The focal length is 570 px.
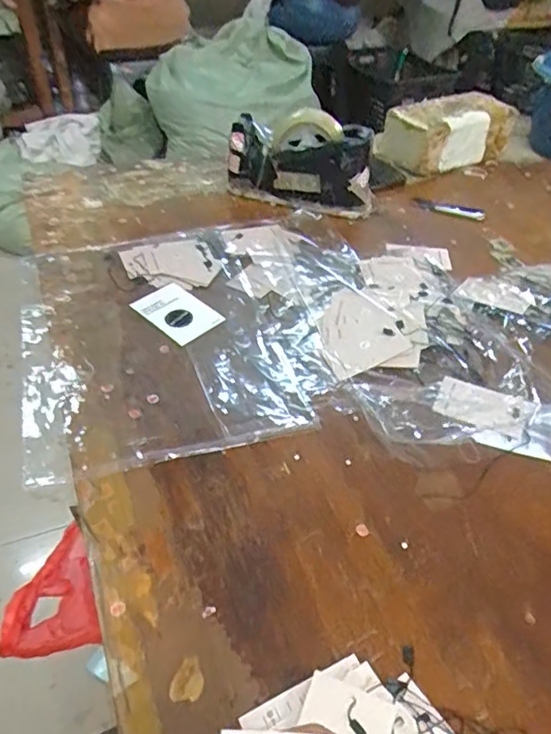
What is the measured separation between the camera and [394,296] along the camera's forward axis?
0.62m

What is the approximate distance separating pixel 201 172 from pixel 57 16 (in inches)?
55.18

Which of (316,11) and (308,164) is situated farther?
(316,11)

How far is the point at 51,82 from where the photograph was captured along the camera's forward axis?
228.5cm

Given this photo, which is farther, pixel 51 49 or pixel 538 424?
pixel 51 49

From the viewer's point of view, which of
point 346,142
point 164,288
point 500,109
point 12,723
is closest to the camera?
point 164,288

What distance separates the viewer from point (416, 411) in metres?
0.53

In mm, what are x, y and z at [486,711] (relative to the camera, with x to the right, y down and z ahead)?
(128, 209, 346)

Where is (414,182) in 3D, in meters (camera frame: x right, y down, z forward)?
(0.212, -0.281, 0.869)

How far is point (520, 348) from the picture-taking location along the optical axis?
0.57 meters

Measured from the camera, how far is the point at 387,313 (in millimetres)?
591

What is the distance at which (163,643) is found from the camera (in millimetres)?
364

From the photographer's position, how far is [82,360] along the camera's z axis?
0.56m

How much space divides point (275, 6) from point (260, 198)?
1768 millimetres

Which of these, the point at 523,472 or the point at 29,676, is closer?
the point at 523,472

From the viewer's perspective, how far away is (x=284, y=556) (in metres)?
0.41

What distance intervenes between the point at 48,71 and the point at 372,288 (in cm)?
206.1

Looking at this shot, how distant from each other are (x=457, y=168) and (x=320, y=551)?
0.71m

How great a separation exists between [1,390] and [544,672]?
1495 mm

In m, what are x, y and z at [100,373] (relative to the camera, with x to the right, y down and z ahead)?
(-0.172, 0.007, 0.558)

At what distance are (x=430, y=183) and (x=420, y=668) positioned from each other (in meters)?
0.71

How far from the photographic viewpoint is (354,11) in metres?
2.25

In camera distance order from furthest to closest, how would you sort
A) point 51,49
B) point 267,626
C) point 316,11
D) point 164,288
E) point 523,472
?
point 316,11 > point 51,49 > point 164,288 > point 523,472 > point 267,626
